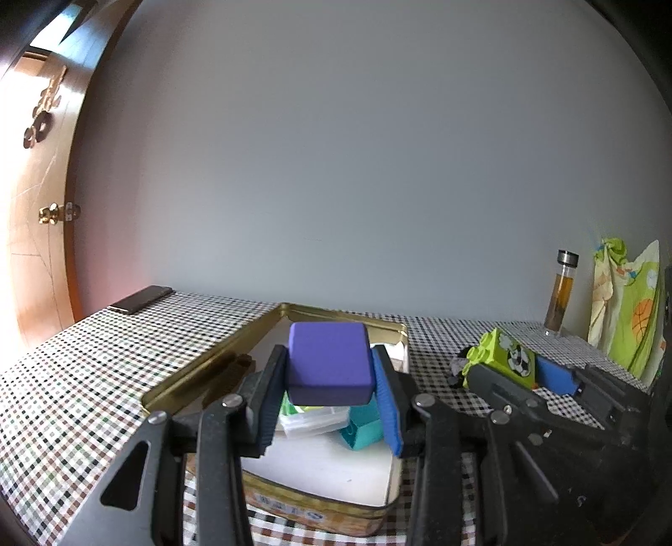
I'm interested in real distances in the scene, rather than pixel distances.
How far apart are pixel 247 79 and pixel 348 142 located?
0.282 m

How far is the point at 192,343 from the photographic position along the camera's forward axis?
1.059 feet

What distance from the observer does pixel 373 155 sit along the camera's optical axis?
1.481ft

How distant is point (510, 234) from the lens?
0.463 metres

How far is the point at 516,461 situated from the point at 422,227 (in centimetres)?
48.5

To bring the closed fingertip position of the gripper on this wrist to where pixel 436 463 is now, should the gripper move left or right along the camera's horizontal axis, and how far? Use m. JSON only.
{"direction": "right", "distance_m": 0.028}

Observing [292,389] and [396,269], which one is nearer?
[292,389]

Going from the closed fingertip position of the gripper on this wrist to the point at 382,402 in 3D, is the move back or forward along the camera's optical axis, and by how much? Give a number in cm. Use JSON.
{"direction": "back", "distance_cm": 3.5}

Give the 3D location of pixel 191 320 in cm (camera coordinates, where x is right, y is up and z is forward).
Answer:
(-23.3, -5.8, 38.9)

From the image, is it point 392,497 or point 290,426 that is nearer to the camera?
point 392,497

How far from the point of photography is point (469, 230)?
18.41 inches

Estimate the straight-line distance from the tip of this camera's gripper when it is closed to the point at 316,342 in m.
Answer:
0.010

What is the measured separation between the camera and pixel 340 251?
50.6 centimetres

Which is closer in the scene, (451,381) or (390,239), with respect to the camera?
(451,381)

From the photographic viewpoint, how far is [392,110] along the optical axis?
0.421 meters

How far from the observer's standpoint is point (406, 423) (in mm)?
71

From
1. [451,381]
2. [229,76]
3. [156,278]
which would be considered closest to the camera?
[451,381]

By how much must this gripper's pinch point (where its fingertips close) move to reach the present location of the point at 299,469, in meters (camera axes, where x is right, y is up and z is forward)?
(-0.022, -0.103, 0.027)

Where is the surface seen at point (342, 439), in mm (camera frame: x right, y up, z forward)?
(12, -131, 193)

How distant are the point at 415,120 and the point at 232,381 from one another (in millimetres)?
544

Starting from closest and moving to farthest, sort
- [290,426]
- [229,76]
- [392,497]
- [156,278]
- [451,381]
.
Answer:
[392,497] → [290,426] → [451,381] → [229,76] → [156,278]

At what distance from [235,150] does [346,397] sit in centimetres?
52.1

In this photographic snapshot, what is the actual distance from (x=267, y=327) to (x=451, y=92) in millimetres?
585

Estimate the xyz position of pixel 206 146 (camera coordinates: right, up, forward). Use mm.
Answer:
(-269, 304, 455)

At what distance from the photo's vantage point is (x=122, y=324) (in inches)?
12.85

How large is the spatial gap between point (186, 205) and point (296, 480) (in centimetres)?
55.6

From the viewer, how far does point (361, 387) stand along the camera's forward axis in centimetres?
11.0
